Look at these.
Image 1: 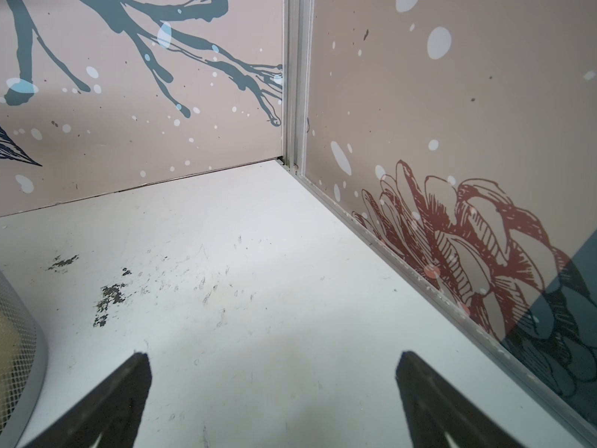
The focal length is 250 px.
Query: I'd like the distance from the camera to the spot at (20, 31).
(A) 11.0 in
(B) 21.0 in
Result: (A) 11.0 in
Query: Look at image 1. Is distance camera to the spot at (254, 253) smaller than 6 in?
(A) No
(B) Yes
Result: (A) No
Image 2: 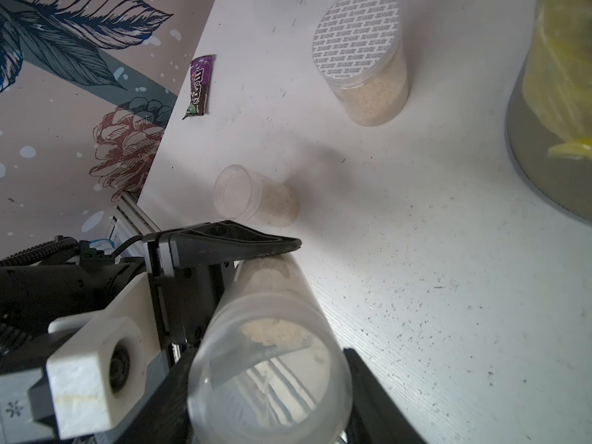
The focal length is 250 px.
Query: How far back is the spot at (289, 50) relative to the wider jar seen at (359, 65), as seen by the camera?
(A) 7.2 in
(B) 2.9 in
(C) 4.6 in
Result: (A) 7.2 in
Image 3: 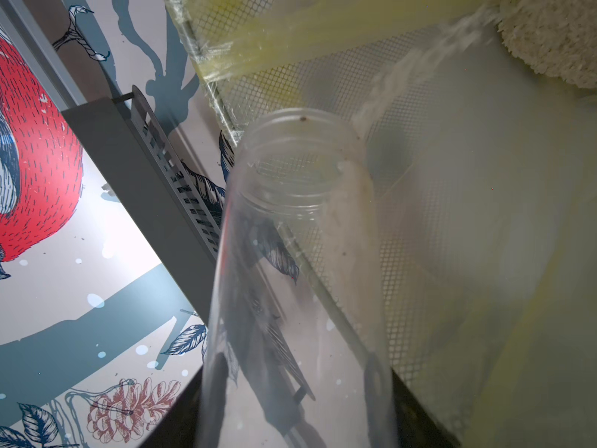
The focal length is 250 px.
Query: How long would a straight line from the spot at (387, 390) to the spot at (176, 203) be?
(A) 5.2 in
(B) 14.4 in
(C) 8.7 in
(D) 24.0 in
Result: (C) 8.7 in
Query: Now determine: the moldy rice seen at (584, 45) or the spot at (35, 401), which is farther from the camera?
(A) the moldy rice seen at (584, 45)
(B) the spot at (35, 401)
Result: (B) the spot at (35, 401)
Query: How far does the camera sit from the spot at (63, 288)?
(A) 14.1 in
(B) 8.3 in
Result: (A) 14.1 in
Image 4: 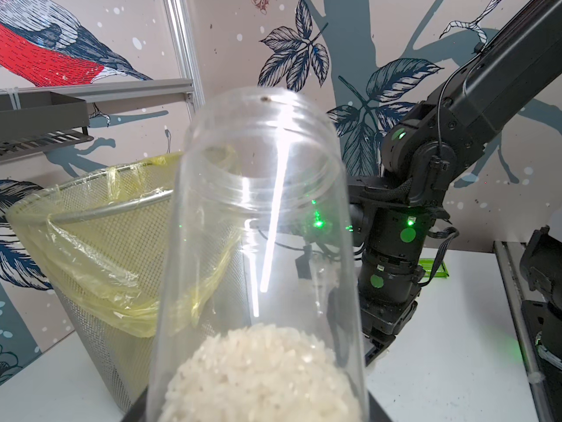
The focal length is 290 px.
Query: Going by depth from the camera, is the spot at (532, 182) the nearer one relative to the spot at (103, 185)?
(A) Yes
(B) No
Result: (B) No
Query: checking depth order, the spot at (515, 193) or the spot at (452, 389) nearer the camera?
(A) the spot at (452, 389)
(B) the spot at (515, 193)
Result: (A) the spot at (452, 389)
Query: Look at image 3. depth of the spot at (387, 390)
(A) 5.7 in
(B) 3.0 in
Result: (B) 3.0 in
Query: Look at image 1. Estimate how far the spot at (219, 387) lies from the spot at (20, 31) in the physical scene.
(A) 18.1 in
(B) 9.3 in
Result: (A) 18.1 in
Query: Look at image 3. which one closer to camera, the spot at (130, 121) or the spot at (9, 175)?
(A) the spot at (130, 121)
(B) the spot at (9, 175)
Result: (A) the spot at (130, 121)
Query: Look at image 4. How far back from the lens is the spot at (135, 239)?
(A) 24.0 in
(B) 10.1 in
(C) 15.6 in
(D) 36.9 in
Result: (B) 10.1 in
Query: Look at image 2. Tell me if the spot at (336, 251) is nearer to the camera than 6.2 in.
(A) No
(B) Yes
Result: (A) No
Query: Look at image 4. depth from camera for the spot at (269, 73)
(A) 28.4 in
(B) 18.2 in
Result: (A) 28.4 in
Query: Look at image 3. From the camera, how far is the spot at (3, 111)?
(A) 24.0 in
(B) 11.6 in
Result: (B) 11.6 in
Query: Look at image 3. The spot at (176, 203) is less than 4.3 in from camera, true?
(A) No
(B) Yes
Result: (A) No
